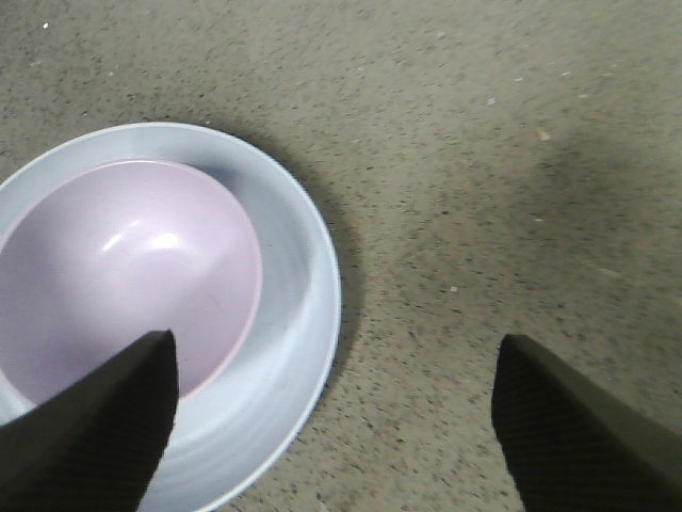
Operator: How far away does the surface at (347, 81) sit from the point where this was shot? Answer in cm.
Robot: 37.8
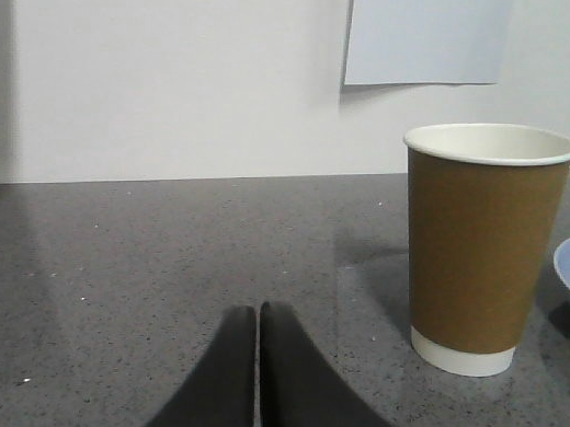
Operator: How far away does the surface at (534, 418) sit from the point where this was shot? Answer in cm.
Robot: 28.6
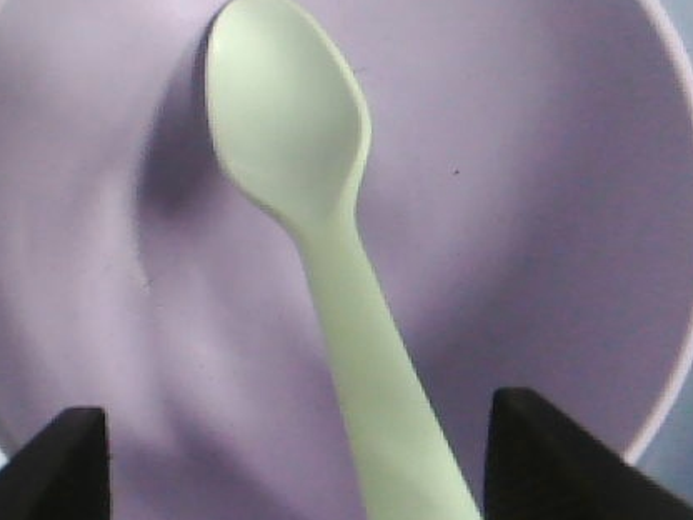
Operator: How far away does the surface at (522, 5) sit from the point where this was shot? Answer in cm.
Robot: 16.9
